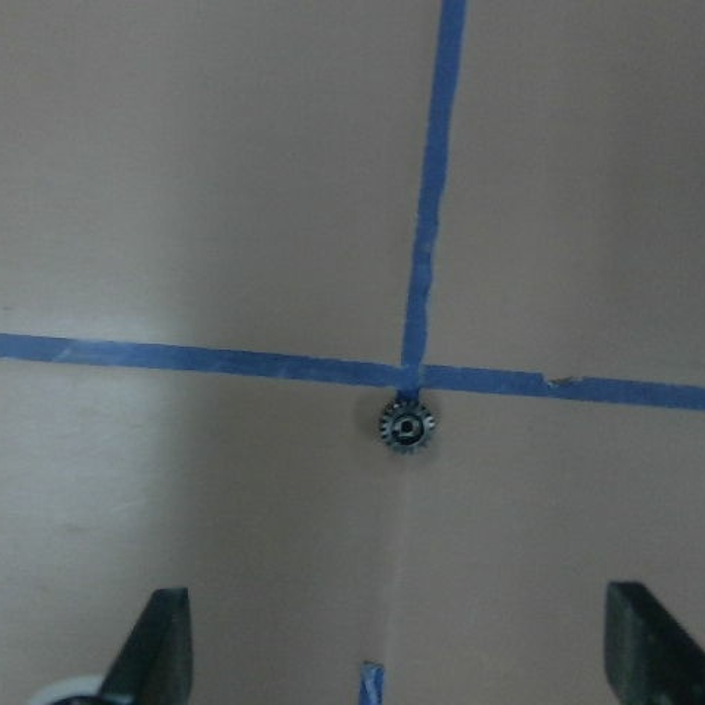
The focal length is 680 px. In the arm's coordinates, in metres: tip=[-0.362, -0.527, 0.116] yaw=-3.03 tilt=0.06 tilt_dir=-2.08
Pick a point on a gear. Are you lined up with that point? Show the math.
Gear: pixel (406, 425)
Where the gripper would land: (362, 474)
Gap right in the image ≈ 0.018 m
Gap up in the image ≈ 0.021 m
Image right, in the arm's axes = (cos(yaw), sin(yaw)) = (cos(-3.03), sin(-3.03)) = (-0.994, -0.111)
Image up, in the arm's axes = (-sin(yaw), cos(yaw)) = (0.111, -0.994)
Move = gap right × image right + gap up × image up = 0.018 × (-0.994, -0.111) + 0.021 × (0.111, -0.994) = (-0.016, -0.023) m
Goal = tip + move = (-0.362, -0.527) + (-0.016, -0.023) = (-0.378, -0.550) m
Length of the move = √((-0.016)² + (-0.023)²) = 0.028 m
Lined up (within 0.02 m)? 0.028 ≥ 0.02, so no
